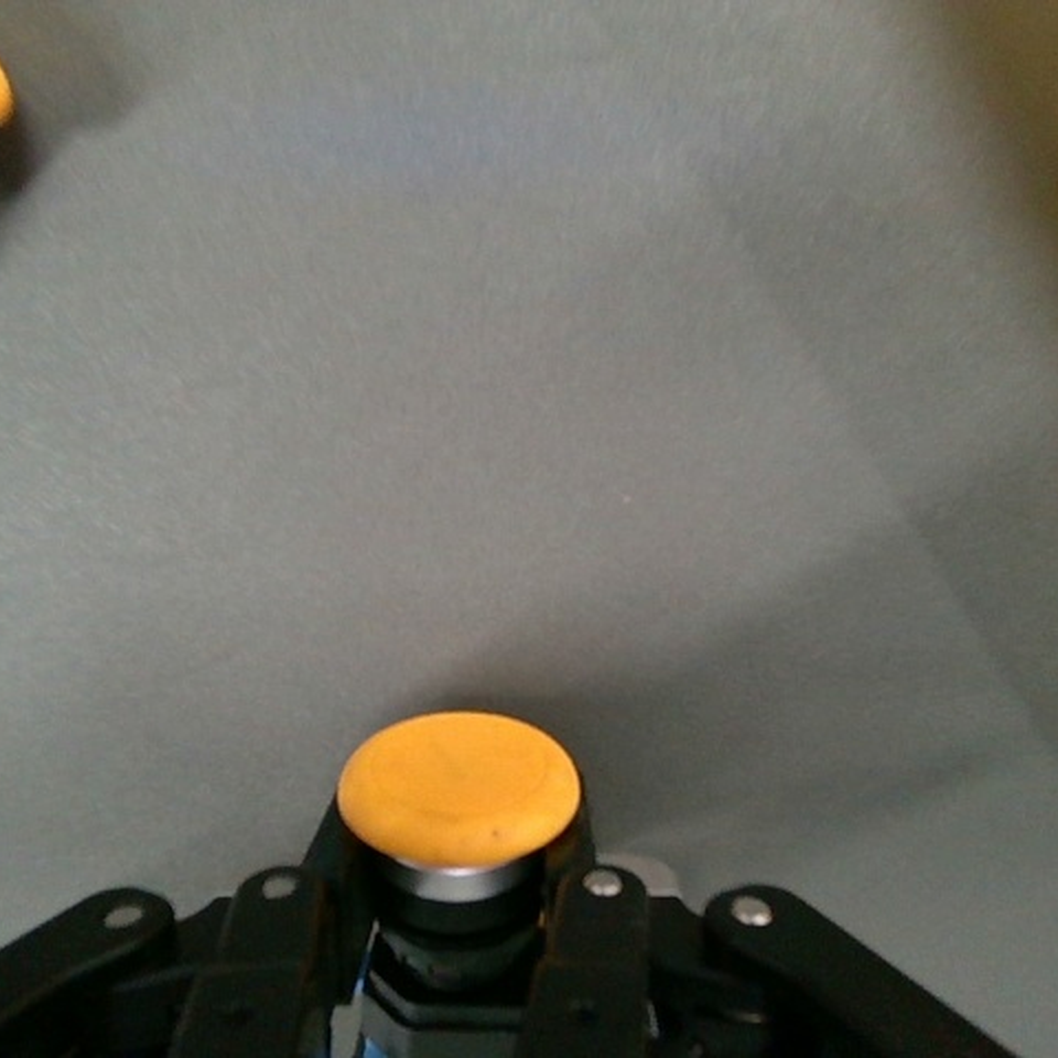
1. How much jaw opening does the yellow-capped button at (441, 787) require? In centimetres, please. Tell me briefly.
The yellow-capped button at (441, 787): about 3.8 cm.
